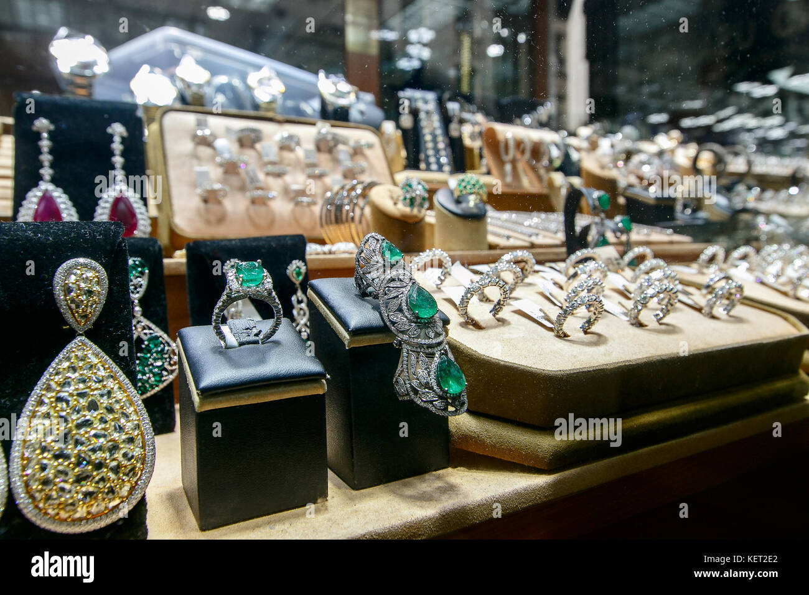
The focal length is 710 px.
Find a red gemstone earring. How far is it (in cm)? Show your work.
Position in the image: (122, 193)
Edges: (111, 124), (129, 236)
Apparent span = sqrt((129 - 111)^2 + (236 - 124)^2) = 113 px
Actual span ≈ 5.3 cm
Depth = focal length * actual span / apparent span = 710 * 5.3 / 113 = 33.3 cm
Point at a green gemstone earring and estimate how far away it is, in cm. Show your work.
Position in the image: (149, 338)
Edges: (134, 257), (158, 390)
Apparent span = sqrt((158 - 134)^2 + (390 - 257)^2) = 135 px
Actual span ≈ 5.5 cm
Depth = focal length * actual span / apparent span = 710 * 5.5 / 135 = 28.9 cm
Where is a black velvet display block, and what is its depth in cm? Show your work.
Position in the image: (369, 396)
Edges: (325, 279), (399, 478)
Apparent span = sqrt((399 - 325)^2 + (478 - 279)^2) = 212 px
Actual span ≈ 7.5 cm
Depth = focal length * actual span / apparent span = 710 * 7.5 / 212 = 25.1 cm
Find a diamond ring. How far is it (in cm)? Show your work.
Position in the image: (243, 290)
Edges: (243, 344), (248, 261)
Apparent span = sqrt((248 - 243)^2 + (344 - 261)^2) = 83 px
Actual span ≈ 2.8 cm
Depth = focal length * actual span / apparent span = 710 * 2.8 / 83 = 24.0 cm
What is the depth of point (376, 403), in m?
0.25
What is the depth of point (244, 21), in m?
0.34
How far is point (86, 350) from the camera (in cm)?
21.4
